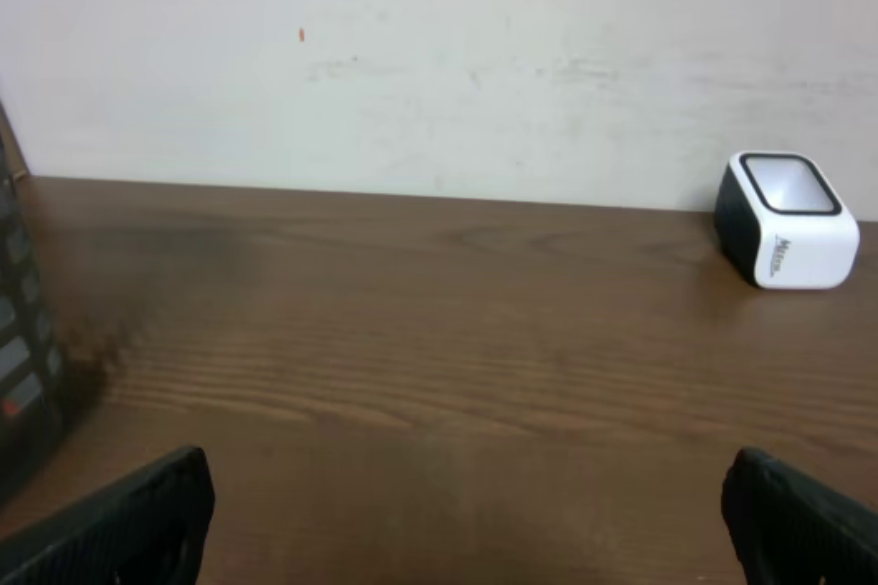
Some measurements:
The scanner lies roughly 44.7 centimetres from the fingertips.
